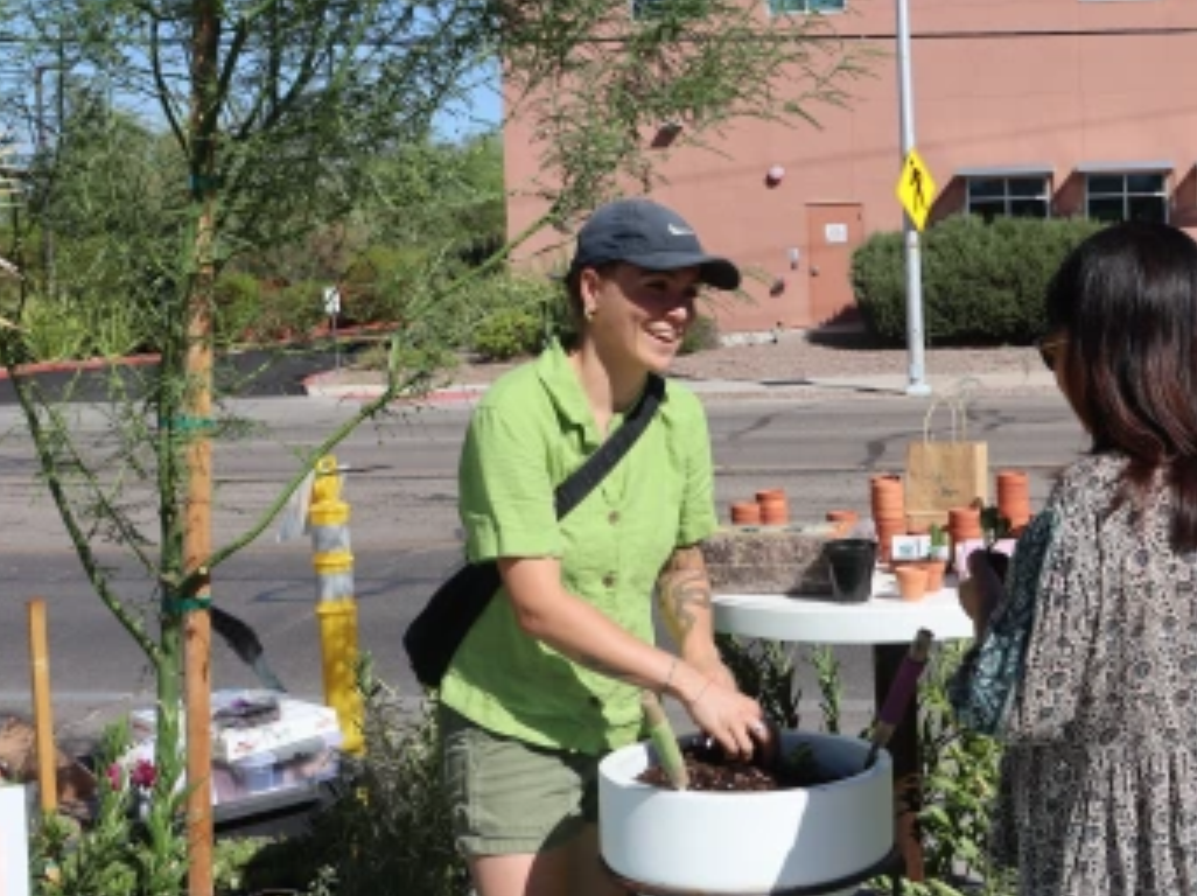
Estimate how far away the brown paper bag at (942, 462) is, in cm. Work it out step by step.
Opposite edges: (942, 394), (942, 527)
Real size ≈ 35.7 cm
Size in pixels = 527 - 394 = 133 px
Focal length ≈ 1850 px
Distance from the camera = focal length · real size / size in pixels = 1850 · 35.7 / 133 = 496.6 cm
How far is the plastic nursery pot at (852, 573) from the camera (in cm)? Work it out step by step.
Opposite edges: (849, 536), (849, 602)
Real size ≈ 14.9 cm
Size in pixels = 602 - 536 = 66 px
Distance from the camera = focal length · real size / size in pixels = 1850 · 14.9 / 66 = 417.7 cm
